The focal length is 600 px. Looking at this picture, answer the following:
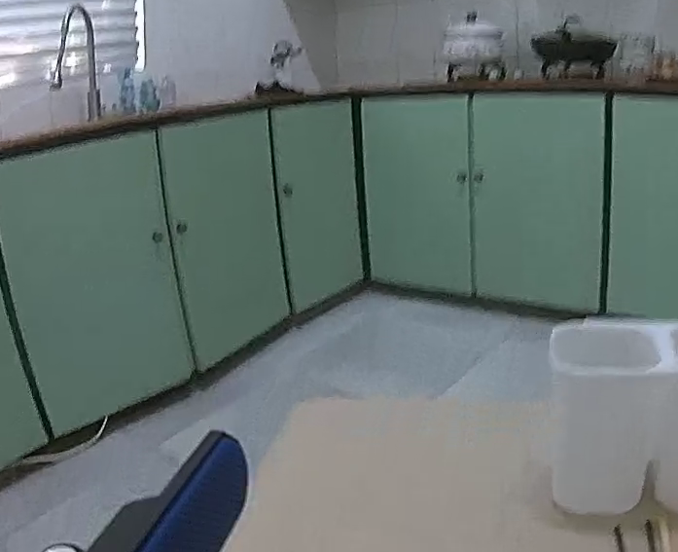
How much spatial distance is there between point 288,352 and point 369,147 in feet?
2.668

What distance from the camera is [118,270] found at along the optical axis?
1.495 metres

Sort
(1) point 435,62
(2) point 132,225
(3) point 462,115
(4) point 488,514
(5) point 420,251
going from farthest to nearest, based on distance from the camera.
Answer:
(1) point 435,62 → (5) point 420,251 → (3) point 462,115 → (2) point 132,225 → (4) point 488,514

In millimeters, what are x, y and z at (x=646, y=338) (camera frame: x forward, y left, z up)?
(368, -207, -44)

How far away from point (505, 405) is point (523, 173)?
4.702ft

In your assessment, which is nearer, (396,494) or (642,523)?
(642,523)

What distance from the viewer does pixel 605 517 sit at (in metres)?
0.366

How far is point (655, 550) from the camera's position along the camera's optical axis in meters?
0.323

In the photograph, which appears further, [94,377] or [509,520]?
[94,377]

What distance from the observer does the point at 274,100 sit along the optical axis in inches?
73.47

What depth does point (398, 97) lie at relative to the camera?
6.727 feet

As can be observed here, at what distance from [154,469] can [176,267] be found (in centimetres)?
55.0

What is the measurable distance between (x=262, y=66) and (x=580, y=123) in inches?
56.13

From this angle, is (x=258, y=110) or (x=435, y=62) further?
(x=435, y=62)

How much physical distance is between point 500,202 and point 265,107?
0.826 m

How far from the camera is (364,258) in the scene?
7.743ft

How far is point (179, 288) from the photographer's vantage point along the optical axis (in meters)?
1.646

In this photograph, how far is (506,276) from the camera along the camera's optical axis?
1.980m

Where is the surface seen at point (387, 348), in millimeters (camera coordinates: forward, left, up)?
(1878, -151, -226)

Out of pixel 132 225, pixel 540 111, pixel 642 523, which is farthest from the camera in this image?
pixel 540 111

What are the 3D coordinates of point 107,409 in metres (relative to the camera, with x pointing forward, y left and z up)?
(1.513, 0.643, -0.348)

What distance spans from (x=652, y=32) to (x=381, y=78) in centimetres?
126.8

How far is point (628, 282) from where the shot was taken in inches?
66.55
